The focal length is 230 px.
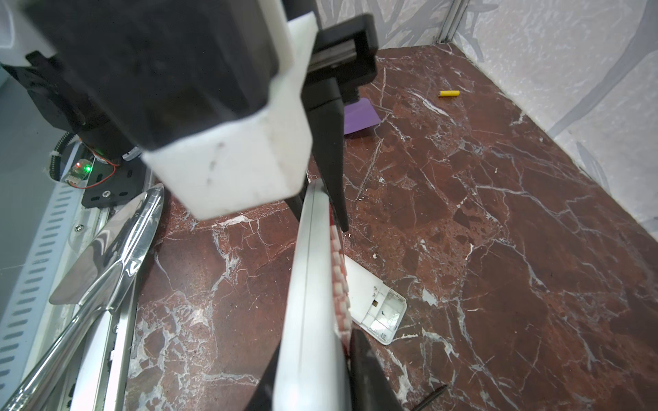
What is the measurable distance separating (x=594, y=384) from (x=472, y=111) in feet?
1.41

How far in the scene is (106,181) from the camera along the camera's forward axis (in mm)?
337

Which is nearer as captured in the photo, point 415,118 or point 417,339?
point 417,339

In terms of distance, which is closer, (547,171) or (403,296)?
(403,296)

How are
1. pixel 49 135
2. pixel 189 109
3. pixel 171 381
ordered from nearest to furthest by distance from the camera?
pixel 189 109 < pixel 171 381 < pixel 49 135

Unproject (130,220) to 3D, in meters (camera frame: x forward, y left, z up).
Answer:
(0.303, 0.248, -0.016)

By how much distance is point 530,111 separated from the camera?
0.49m

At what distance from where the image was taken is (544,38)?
462mm

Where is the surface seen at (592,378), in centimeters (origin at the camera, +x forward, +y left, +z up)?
(24.9, -29.3, -17.2)

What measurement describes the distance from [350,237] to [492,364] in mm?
202

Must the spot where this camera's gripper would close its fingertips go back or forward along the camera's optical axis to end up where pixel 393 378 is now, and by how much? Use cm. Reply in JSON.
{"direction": "forward", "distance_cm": 14.7}

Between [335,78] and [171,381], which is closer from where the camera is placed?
[335,78]

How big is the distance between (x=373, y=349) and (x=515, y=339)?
165mm

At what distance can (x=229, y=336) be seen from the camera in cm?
25.3

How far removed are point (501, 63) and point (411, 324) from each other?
61.6cm

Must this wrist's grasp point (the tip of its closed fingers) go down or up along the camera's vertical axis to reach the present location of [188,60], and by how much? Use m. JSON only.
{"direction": "up", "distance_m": 0.072}

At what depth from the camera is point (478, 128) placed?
1.470ft

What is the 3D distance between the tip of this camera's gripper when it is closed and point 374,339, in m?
0.20

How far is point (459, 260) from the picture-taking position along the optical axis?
0.31 metres

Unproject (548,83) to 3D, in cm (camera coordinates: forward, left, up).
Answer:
(46.6, -46.0, 23.4)

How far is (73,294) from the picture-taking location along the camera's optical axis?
0.25 meters

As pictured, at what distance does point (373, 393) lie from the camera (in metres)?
0.06

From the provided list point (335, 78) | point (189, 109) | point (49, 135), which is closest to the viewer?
point (189, 109)

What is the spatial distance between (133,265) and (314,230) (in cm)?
28.5

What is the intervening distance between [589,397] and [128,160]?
640 mm

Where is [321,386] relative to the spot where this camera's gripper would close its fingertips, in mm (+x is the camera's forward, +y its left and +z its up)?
(-38, -1, 10)

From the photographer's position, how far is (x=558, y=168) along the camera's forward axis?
40.3cm
